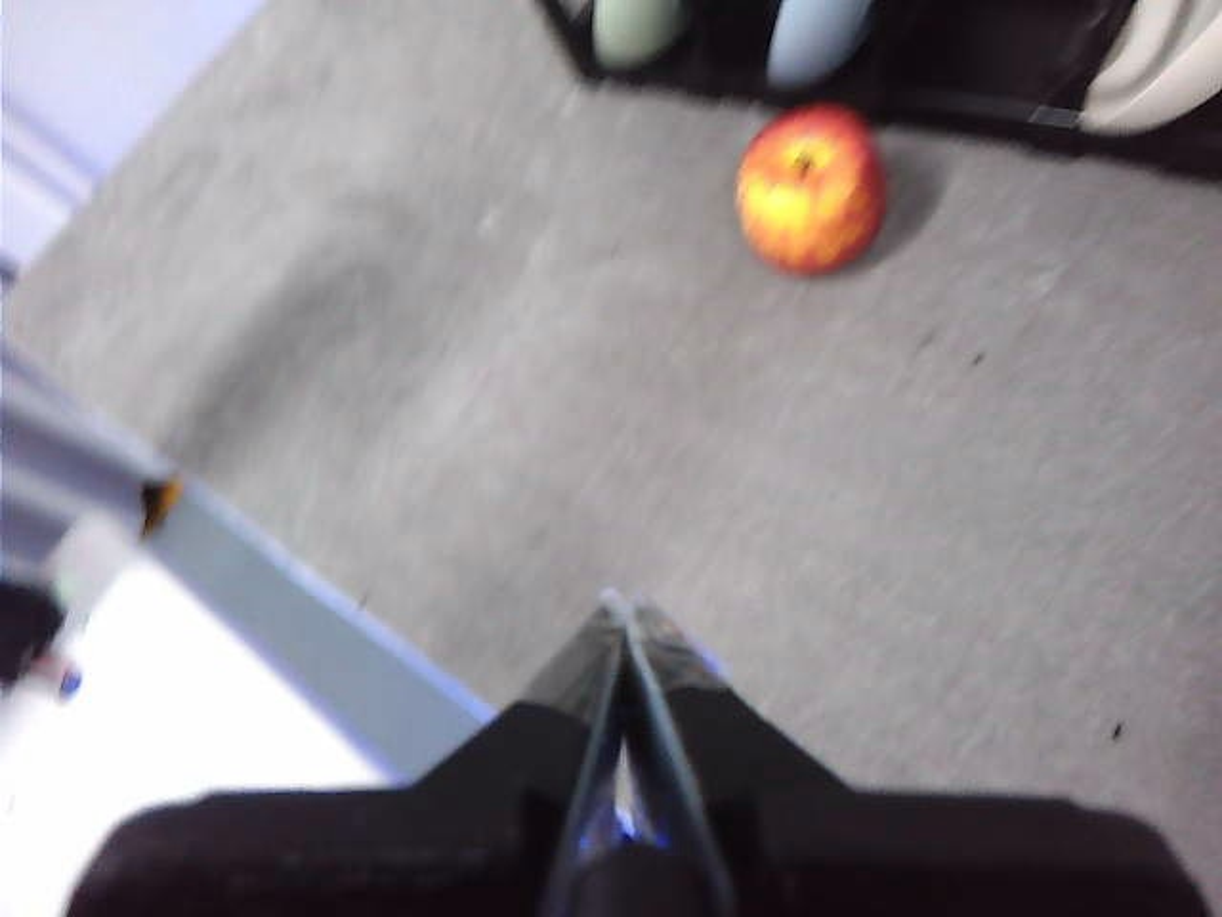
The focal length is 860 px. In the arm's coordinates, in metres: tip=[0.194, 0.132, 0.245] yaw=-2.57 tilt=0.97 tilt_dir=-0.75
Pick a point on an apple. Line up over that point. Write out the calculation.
Apple: pixel (812, 186)
Where the gripper would land: (827, 843)
Error right in the picture ≈ 0.032 m
Error up in the picture ≈ 0.261 m
Picture right, in the arm's axes = (cos(yaw), sin(yaw)) = (cos(-2.57), sin(-2.57)) = (-0.841, -0.541)
Picture up, in the arm's axes = (-sin(yaw), cos(yaw)) = (0.541, -0.841)
Move = error right · picture right + error up · picture up = 0.032 · (-0.841, -0.541) + 0.261 · (0.541, -0.841) = (0.114, -0.237) m
New position = tip + move = (0.194, 0.132) + (0.114, -0.237) = (0.308, -0.105) m
Length of the move = √(0.114² + (-0.237)²) = 0.263 m
Lined up before moving (within 0.02 m)? 0.263 ≥ 0.02, so no
